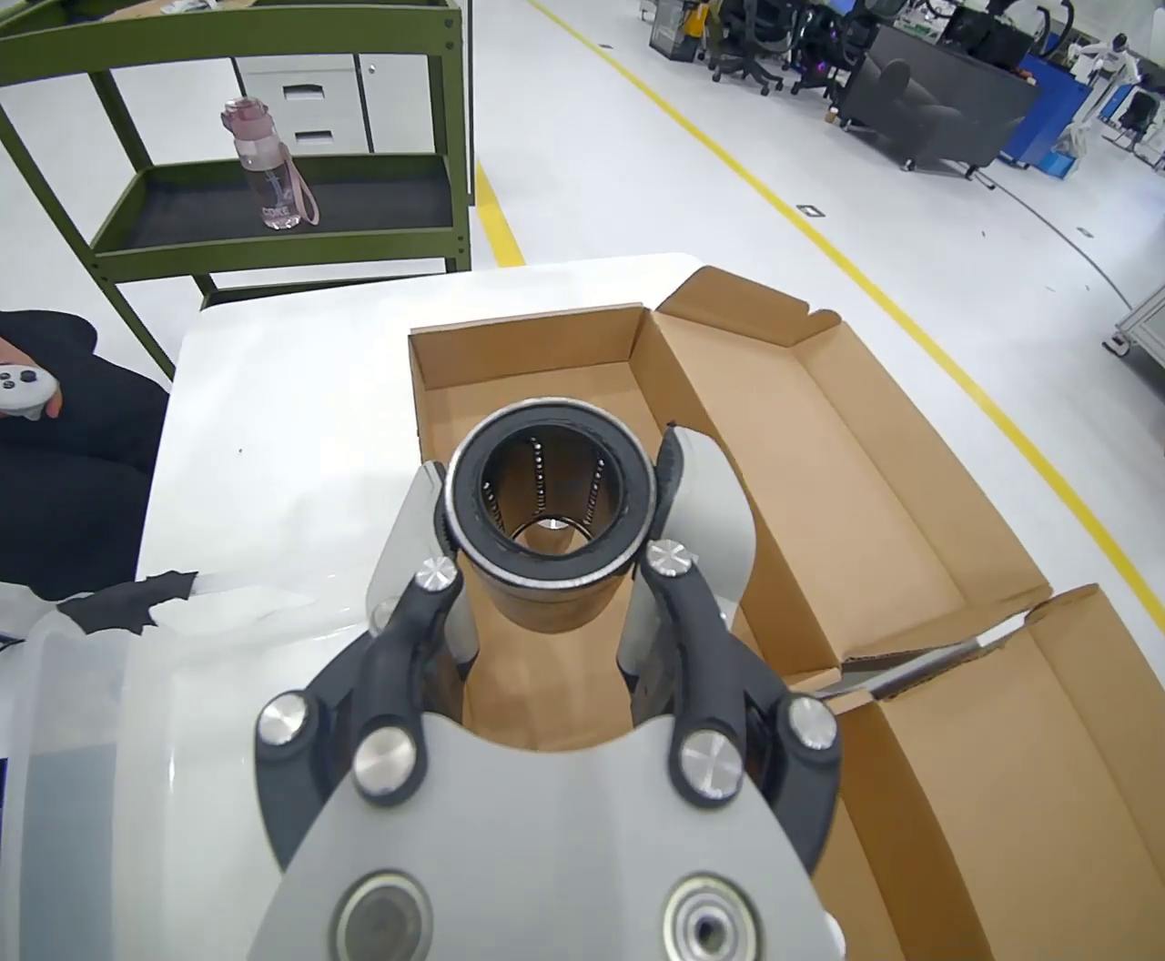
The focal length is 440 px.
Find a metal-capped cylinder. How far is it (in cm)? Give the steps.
Position in the image: (556, 565)
Opposite edges: (471, 562), (644, 450)
Size in pixels = √((644 − 471)² + (562 − 450)²) = 206 px
Real size ≈ 5.0 cm
Depth = focal length × real size / size in pixels = 440 × 5.0 / 206 = 10.7 cm
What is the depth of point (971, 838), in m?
0.194
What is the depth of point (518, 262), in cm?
150.5
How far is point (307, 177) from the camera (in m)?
0.916
